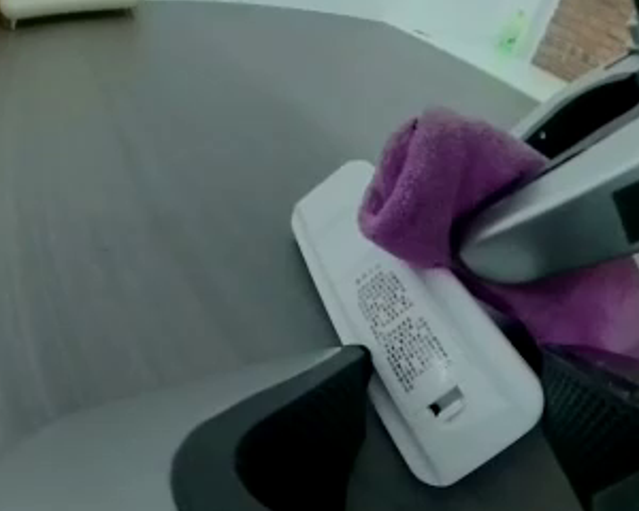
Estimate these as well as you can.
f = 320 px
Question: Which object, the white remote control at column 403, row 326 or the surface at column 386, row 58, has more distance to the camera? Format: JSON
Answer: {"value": "surface at column 386, row 58"}

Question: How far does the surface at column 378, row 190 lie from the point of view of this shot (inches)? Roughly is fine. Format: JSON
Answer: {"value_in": 4}

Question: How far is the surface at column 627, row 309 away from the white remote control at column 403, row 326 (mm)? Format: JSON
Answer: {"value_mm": 85}

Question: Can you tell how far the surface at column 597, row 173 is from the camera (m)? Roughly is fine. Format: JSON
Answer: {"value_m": 0.05}

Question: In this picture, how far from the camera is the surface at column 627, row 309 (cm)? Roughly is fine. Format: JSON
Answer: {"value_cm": 8}

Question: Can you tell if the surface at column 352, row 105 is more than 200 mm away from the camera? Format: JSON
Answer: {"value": true}

